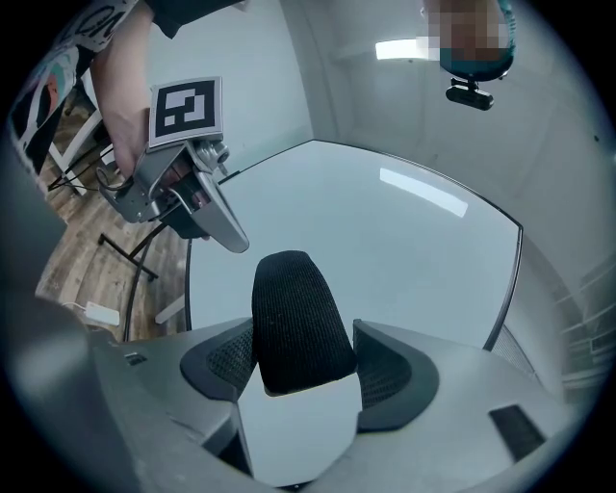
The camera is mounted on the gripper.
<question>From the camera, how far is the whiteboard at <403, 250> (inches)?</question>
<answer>10.1</answer>
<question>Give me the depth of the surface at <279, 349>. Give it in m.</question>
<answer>0.077</answer>
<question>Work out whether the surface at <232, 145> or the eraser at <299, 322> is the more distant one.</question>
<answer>surface at <232, 145></answer>
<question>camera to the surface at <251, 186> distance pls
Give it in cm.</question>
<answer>59.7</answer>
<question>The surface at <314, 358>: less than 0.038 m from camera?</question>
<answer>no</answer>
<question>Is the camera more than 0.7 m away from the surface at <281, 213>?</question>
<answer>no</answer>
